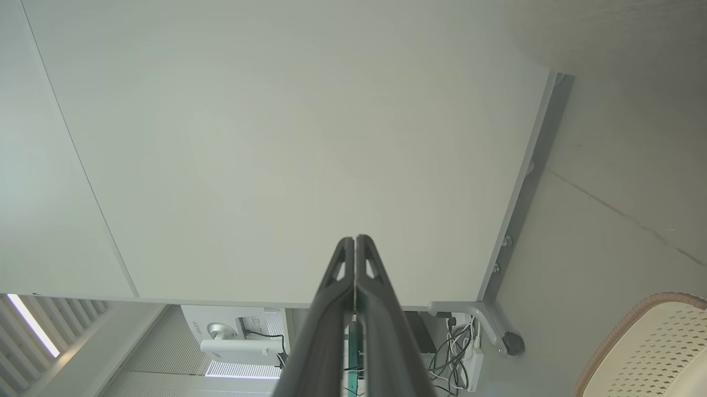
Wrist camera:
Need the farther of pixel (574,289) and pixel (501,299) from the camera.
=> Pixel (501,299)
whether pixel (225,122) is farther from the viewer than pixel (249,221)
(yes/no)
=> No
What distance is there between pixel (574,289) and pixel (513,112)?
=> 41.8 cm
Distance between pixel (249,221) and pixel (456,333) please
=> 96.2 cm
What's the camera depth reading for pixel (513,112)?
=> 63.2 cm
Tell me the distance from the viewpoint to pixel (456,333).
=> 112.9 cm
